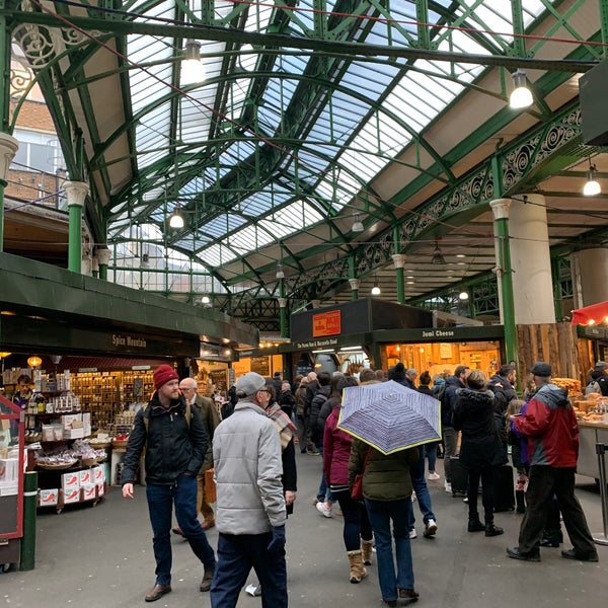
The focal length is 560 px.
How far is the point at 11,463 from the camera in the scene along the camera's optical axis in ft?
17.5

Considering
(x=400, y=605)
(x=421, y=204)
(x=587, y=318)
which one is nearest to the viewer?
(x=400, y=605)

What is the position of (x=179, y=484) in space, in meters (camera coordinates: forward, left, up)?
(4.41, 0.98, -1.42)

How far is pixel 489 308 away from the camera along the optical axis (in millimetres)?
34969

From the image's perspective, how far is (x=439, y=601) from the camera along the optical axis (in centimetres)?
418

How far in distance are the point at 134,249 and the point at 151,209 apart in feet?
25.0

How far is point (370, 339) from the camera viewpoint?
14.5 meters

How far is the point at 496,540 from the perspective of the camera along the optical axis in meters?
5.54

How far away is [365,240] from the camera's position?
923 inches

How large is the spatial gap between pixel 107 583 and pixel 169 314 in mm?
5534

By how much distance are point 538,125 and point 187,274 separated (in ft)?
73.3

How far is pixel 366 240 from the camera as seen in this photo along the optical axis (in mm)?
23453

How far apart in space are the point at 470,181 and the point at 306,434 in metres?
8.57

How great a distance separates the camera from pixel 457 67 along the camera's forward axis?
13.2 m

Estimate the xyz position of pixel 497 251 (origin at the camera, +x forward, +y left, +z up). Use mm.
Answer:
(14523, -4995, 1350)

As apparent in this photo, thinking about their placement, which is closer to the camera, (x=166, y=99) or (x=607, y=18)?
(x=607, y=18)

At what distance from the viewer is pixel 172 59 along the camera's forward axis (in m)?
9.80

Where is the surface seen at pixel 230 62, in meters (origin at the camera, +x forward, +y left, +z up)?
(15.54, 2.03, 6.69)

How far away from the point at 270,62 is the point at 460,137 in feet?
19.4

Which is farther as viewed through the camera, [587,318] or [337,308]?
[337,308]

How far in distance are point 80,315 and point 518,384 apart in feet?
34.0

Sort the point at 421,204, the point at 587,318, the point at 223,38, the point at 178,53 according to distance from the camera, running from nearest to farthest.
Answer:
the point at 223,38 → the point at 587,318 → the point at 178,53 → the point at 421,204

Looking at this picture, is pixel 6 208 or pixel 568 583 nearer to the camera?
pixel 568 583
